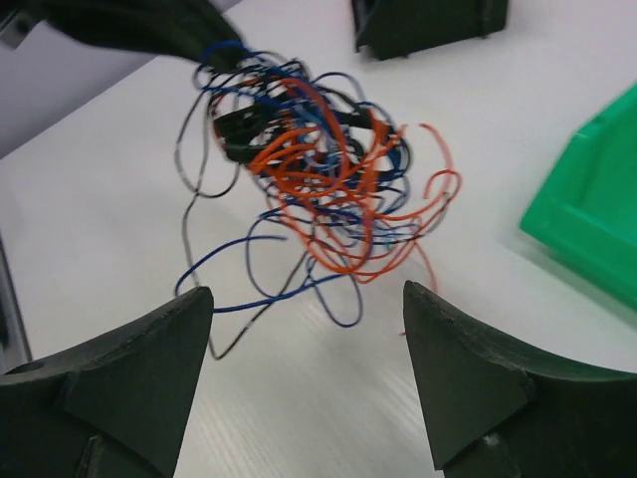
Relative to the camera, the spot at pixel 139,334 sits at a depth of 0.095 meters.
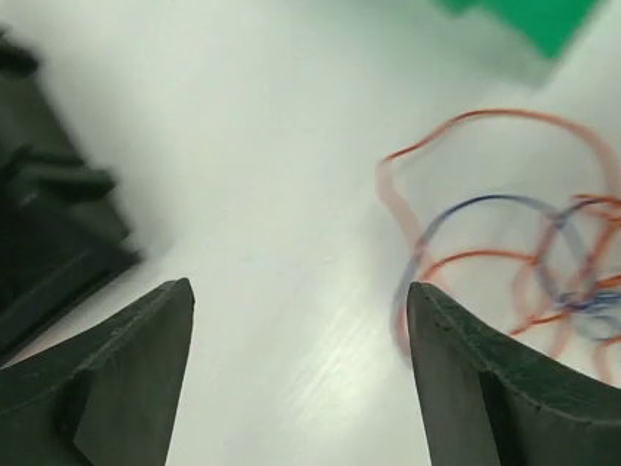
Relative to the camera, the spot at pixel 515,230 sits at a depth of 0.268 meters.
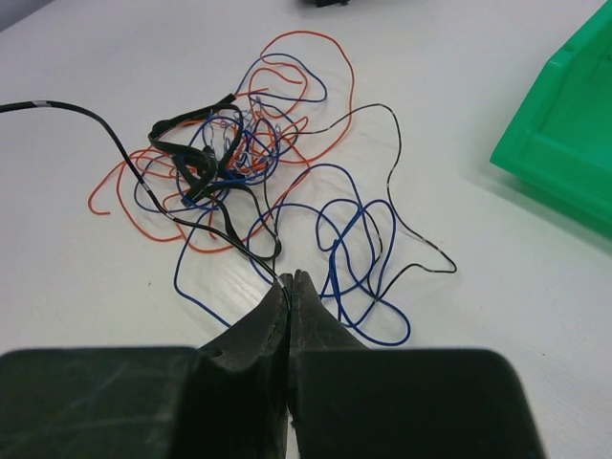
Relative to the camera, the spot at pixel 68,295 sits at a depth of 0.282 meters.
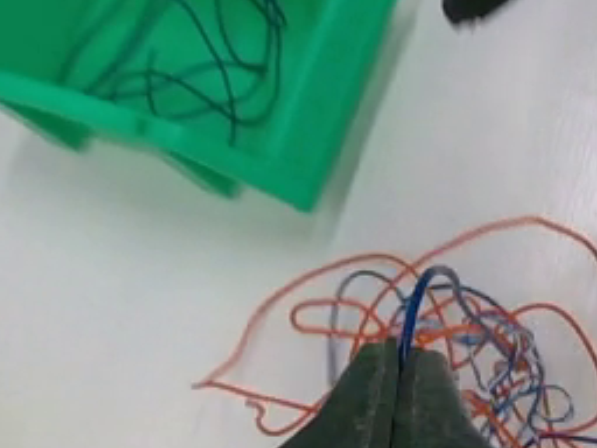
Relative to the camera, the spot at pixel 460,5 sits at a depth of 0.238 meters.
